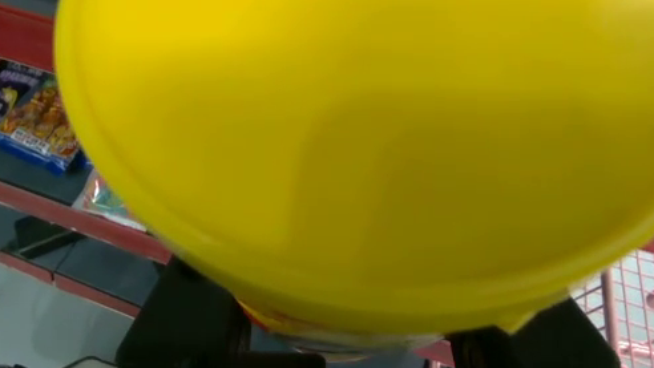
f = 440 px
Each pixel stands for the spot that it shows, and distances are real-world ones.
The distance of the point at (17, 23) from the point at (4, 338) is about 109.5 cm.
The distance of the point at (84, 263) from the point at (3, 262) is about 21.7 cm.
The distance of the point at (9, 195) from the point at (29, 251) is about 42.2 cm.
Looking at the point at (17, 23) and the point at (84, 263), the one further back is the point at (84, 263).
The point at (29, 251) appears at a camera distance of 102.4 cm.
The depth at the point at (9, 195) is 68.3 cm.
Along the camera's viewing axis, the point at (3, 262) is 103.8 cm out.
The depth at the point at (35, 138) is 68.2 cm.
